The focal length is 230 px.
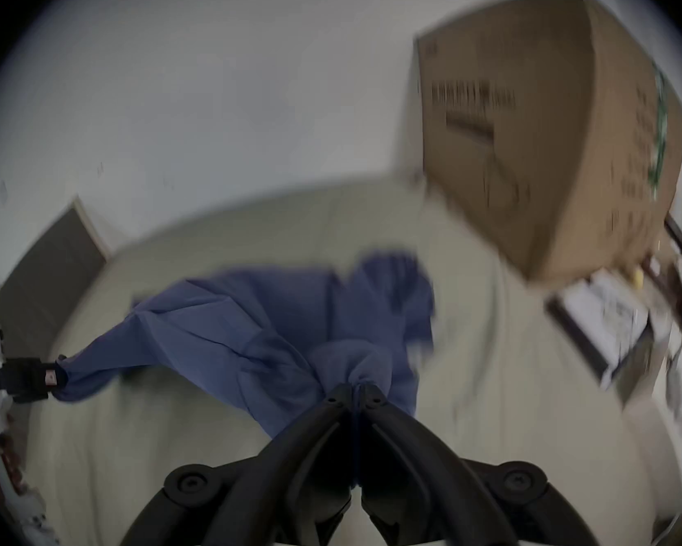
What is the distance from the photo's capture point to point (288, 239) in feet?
1.400

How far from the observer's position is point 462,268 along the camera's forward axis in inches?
12.14

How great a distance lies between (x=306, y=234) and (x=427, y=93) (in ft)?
1.860

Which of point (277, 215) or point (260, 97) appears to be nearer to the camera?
point (277, 215)

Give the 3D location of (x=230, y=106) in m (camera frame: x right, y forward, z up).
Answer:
(-0.354, 0.567, 0.530)

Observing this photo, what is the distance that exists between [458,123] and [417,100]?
275 millimetres

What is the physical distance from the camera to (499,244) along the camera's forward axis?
1.107 feet

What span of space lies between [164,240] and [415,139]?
34.35 inches

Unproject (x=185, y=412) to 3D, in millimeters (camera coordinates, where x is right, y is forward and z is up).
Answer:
(-186, 200, -157)

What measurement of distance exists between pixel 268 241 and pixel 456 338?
0.363 metres

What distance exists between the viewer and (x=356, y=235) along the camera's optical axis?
404mm

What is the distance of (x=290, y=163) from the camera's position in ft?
2.398

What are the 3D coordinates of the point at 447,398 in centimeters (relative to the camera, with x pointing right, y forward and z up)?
(10.1, 18.4, -11.8)

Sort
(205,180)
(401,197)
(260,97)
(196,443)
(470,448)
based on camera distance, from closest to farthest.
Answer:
(470,448), (196,443), (401,197), (260,97), (205,180)

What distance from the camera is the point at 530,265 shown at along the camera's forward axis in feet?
0.949

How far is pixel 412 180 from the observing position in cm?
56.7

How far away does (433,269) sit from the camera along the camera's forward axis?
1.027ft

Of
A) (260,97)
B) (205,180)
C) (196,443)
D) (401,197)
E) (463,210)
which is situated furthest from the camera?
(205,180)

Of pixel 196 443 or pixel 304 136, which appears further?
pixel 304 136

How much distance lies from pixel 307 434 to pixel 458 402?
0.181 m

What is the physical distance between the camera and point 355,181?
60.2cm

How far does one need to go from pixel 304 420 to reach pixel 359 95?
2.621ft

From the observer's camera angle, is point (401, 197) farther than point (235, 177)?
No
